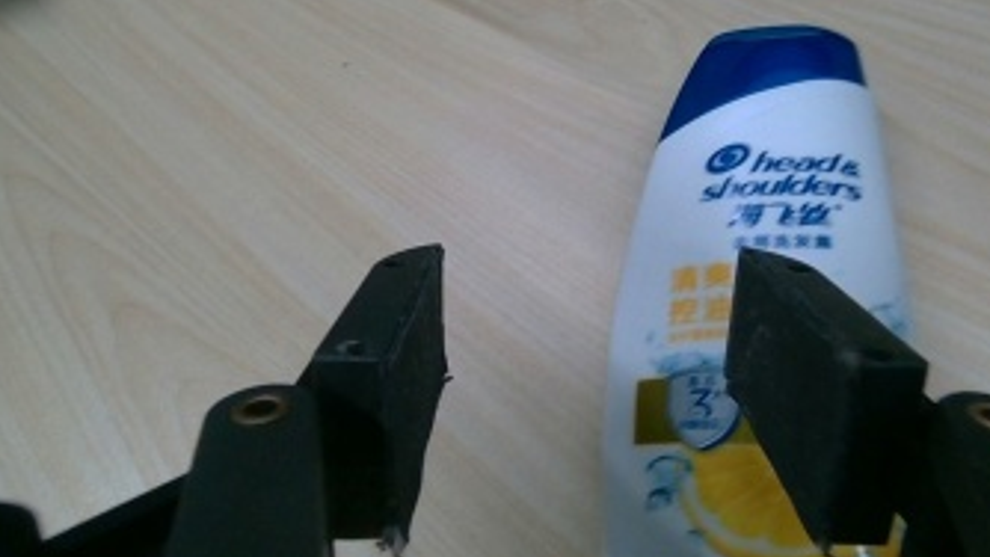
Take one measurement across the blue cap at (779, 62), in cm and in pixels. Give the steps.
True size ≈ 4.4 cm
Opposite edges: (680, 89), (852, 43)
Size in the image = √((852 - 680)² + (89 - 43)²) = 178 px
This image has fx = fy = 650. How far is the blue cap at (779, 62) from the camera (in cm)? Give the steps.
Depth = focal length · true size / size in the image = 650 · 4.4 / 178 = 16.1 cm
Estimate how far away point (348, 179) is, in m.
0.202
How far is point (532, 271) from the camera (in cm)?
17.6
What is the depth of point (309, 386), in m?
0.071
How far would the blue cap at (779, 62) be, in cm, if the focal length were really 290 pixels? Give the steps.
Depth = focal length · true size / size in the image = 290 · 4.4 / 178 = 7.2 cm
